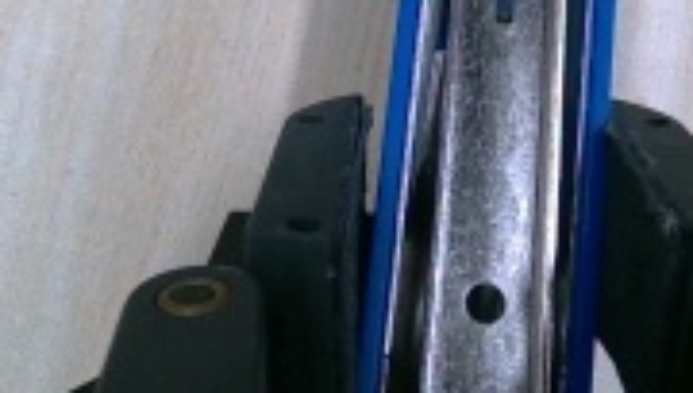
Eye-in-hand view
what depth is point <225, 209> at I'd say 12.3 cm.
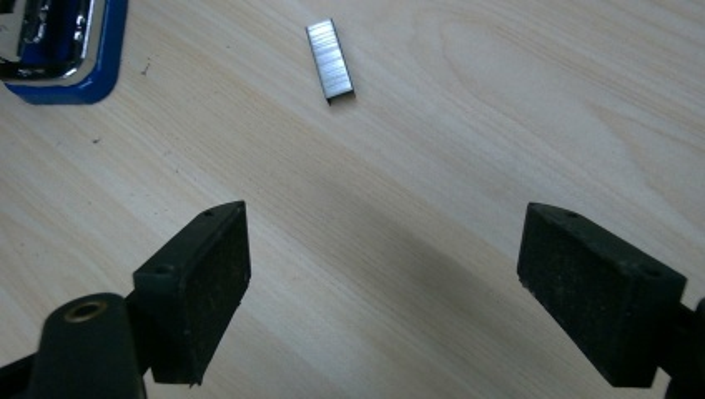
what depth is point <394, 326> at I'd say 14.2 cm.
